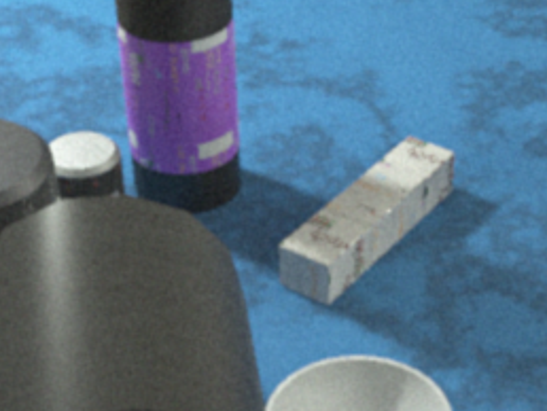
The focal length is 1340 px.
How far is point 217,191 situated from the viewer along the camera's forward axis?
1.093 m

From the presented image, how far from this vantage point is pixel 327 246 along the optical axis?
993mm

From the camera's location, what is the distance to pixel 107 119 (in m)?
1.217

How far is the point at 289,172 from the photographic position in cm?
114.2

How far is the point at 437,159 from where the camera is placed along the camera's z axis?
1085 millimetres

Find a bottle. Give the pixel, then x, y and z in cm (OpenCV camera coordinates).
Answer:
(174, 22), at (-7.1, -13.3, 99.6)

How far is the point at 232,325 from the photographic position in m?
0.440

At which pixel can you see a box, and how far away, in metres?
[365, 219], 1.020 metres

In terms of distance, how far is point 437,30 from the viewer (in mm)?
1345

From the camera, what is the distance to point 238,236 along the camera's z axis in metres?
1.070
